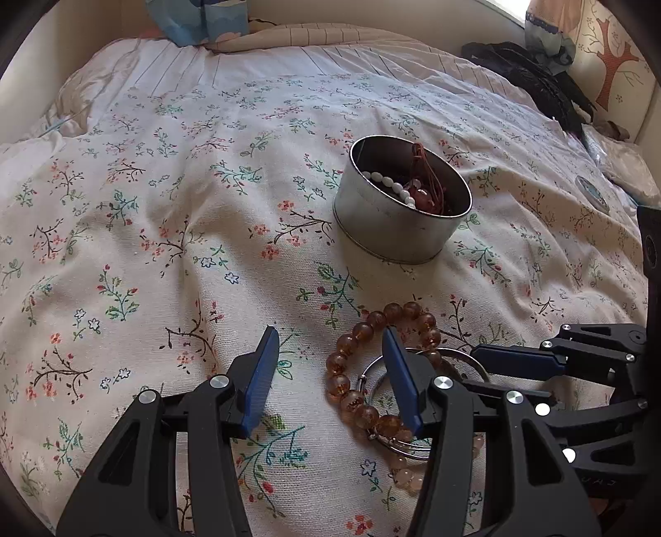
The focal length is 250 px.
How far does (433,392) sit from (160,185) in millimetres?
275

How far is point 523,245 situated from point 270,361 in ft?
0.749

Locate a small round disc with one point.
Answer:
(593, 192)

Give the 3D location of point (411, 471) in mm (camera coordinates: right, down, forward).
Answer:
(40, 97, 88)

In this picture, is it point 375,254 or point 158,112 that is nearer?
point 375,254

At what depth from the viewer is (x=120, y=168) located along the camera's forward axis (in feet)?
0.587

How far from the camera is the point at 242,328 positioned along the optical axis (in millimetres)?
120

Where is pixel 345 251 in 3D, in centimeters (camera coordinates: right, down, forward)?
(1.2, -1.2, 17.1)

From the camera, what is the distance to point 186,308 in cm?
14.0

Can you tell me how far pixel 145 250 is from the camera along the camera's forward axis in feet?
0.563

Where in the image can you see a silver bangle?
[413,450]

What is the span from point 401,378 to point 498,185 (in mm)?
246

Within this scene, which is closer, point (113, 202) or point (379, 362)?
point (379, 362)

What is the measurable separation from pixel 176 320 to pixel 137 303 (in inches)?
1.55

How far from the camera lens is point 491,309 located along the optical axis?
14.8 cm

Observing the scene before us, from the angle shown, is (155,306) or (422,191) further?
(422,191)

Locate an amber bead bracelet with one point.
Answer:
[351,364]

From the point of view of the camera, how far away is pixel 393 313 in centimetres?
14.4

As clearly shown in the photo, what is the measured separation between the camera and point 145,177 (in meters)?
0.198

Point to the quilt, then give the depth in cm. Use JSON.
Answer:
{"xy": [165, 207], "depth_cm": 19.0}

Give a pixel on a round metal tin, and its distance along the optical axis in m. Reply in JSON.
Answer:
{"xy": [397, 231], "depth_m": 0.154}

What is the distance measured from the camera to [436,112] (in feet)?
1.016
